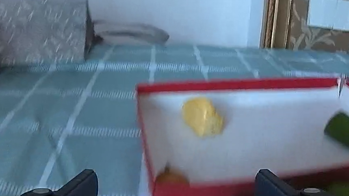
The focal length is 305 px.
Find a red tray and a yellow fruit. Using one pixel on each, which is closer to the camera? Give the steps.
Red tray: at (234, 192), depth ≈ 21.8 cm
Yellow fruit: at (202, 117), depth ≈ 31.6 cm
Depths: 21.8 < 31.6
Answer: red tray
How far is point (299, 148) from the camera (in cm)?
30.7
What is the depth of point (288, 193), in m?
0.108
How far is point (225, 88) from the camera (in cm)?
39.6
